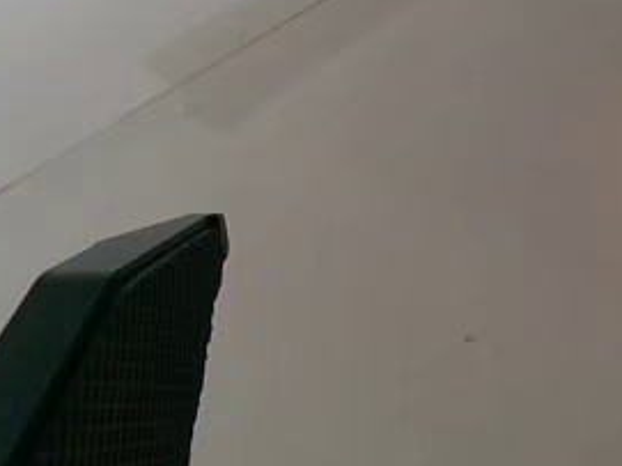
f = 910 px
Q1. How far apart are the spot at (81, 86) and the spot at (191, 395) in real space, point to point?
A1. around 27.3 cm

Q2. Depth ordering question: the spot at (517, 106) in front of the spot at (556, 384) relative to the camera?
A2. no

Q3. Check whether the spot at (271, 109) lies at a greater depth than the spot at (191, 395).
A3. yes

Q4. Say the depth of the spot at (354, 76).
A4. around 32.8 cm

